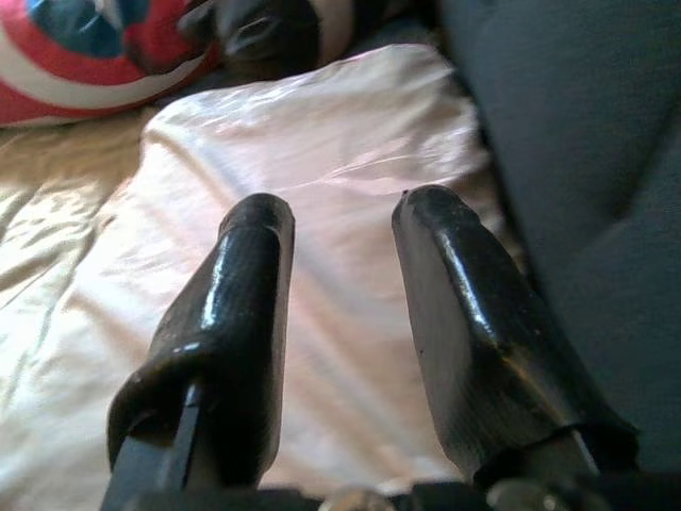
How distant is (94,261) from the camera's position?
326 mm

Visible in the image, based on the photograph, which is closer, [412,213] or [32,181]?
[412,213]

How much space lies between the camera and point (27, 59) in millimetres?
583

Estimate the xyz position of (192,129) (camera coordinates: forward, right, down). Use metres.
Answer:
(0.419, -0.146, -0.119)

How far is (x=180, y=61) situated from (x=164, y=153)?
0.281 metres

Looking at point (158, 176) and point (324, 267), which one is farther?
point (158, 176)

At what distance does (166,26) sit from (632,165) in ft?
1.936

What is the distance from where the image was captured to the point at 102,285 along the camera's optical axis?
30.3 cm

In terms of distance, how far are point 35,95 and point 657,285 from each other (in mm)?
777

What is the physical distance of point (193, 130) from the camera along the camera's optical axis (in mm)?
417

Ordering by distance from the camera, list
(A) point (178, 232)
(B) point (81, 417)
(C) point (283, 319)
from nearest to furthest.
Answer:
(C) point (283, 319) < (B) point (81, 417) < (A) point (178, 232)

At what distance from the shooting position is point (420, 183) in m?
0.302

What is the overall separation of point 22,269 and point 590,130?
60.1cm

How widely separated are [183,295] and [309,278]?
200 mm

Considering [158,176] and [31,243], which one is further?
[31,243]

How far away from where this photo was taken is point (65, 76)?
0.596m

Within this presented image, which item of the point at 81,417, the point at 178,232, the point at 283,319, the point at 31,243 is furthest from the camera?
the point at 31,243

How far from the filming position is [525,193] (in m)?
0.288

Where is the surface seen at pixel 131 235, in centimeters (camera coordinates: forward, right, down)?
(33.2, -16.3, -1.0)

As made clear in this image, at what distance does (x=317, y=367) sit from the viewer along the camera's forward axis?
0.225 m

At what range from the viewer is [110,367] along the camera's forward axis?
25.0 centimetres

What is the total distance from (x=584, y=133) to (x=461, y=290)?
0.678 feet

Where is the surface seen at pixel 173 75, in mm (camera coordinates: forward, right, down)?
(627, -245, -259)
